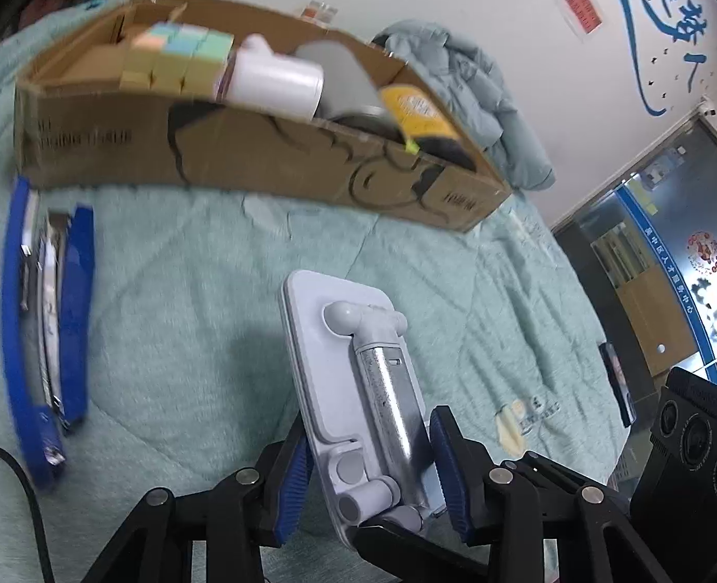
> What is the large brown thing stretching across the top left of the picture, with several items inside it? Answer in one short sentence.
It is an open cardboard box.
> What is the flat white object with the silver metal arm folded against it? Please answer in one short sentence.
It is a white folding phone stand.
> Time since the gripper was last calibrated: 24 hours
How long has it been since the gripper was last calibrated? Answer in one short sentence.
It has been 24 hours since the gripper was last calibrated.
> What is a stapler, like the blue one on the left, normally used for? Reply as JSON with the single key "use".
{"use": "fastening sheets of paper together with staples"}
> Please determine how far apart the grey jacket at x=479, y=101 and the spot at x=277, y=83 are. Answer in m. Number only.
0.579
